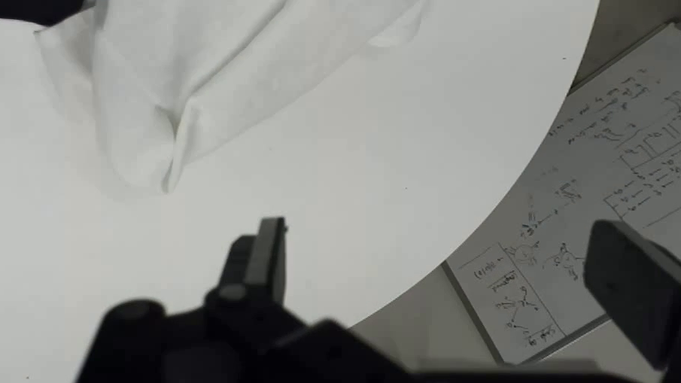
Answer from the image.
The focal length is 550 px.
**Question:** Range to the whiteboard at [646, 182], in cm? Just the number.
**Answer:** 133.9

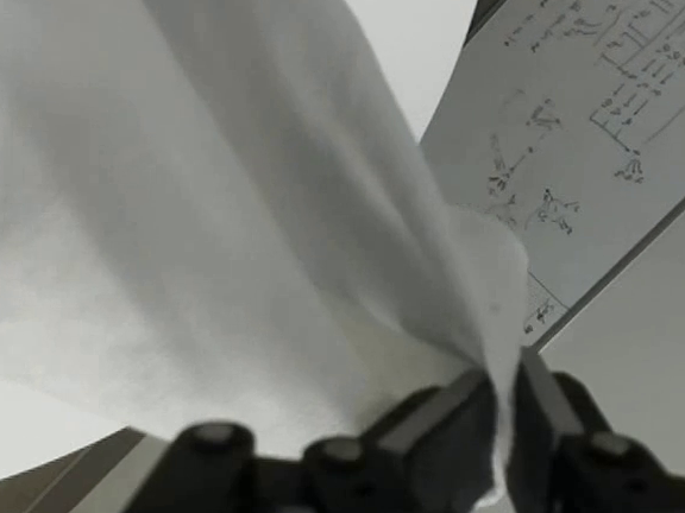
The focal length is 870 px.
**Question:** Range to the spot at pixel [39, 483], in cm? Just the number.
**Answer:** 197.0

